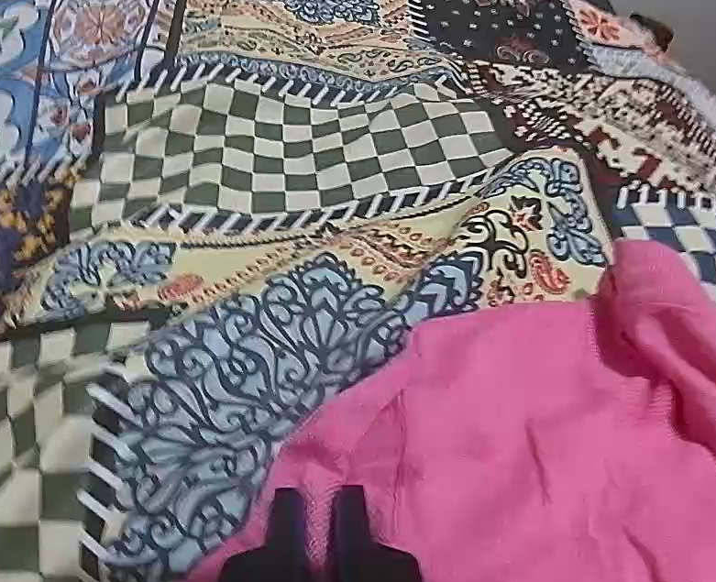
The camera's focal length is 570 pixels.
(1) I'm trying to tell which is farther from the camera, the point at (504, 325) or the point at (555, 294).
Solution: The point at (555, 294)
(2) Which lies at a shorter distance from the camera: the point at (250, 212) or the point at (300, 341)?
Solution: The point at (300, 341)
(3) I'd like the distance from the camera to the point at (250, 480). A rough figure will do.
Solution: 127 mm
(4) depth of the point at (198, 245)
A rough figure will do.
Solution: 220 mm
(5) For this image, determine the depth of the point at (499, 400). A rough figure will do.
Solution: 135 mm
